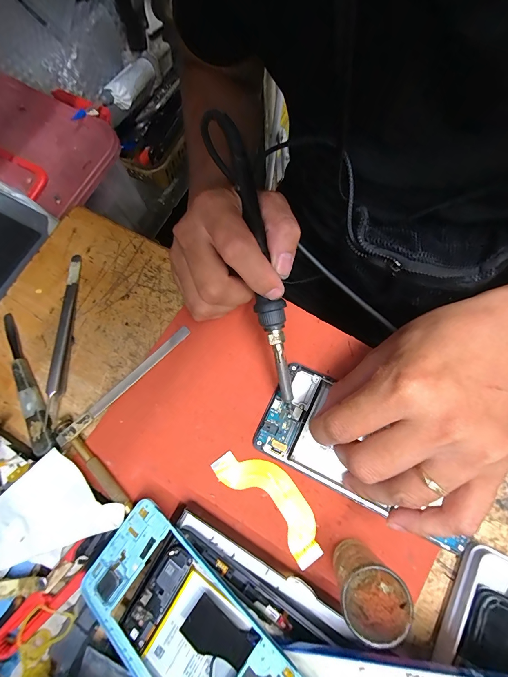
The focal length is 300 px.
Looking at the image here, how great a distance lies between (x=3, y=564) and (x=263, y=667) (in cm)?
18.3

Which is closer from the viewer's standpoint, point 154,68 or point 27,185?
point 27,185

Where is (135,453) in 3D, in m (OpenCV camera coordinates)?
(-0.092, 0.089, 0.233)

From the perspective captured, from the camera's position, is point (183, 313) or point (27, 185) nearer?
point (183, 313)

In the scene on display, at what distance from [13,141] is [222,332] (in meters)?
0.37

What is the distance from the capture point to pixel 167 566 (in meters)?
0.20

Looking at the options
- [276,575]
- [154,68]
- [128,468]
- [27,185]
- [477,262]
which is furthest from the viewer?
[154,68]

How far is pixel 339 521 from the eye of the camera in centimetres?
21.0

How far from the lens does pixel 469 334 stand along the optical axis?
16.3cm

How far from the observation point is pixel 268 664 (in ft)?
0.54

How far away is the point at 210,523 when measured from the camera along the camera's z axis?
0.22 m

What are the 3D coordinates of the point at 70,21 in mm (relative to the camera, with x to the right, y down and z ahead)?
(-248, -428, 406)

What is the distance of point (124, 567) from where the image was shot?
0.20 meters

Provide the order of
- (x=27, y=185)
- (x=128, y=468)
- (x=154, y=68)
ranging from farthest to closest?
1. (x=154, y=68)
2. (x=27, y=185)
3. (x=128, y=468)

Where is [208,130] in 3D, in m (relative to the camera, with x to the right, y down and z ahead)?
(-0.034, -0.155, 0.223)

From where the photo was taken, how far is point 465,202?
0.928ft

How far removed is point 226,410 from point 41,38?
53.5cm

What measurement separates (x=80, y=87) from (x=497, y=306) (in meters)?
0.54

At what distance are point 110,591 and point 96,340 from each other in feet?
0.60

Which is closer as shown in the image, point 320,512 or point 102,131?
point 320,512

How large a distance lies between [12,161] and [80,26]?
0.794ft

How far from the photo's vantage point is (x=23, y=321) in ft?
0.89

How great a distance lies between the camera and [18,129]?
0.36 m
